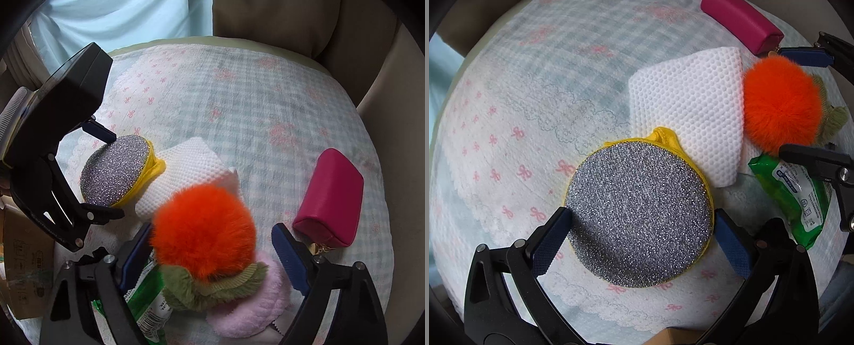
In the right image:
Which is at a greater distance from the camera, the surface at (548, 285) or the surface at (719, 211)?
the surface at (548, 285)
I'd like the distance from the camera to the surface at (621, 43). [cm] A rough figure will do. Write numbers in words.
sixteen centimetres
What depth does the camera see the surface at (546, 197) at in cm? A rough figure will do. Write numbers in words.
fifteen centimetres
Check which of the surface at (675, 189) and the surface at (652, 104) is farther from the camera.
the surface at (652, 104)
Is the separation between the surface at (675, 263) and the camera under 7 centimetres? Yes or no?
no
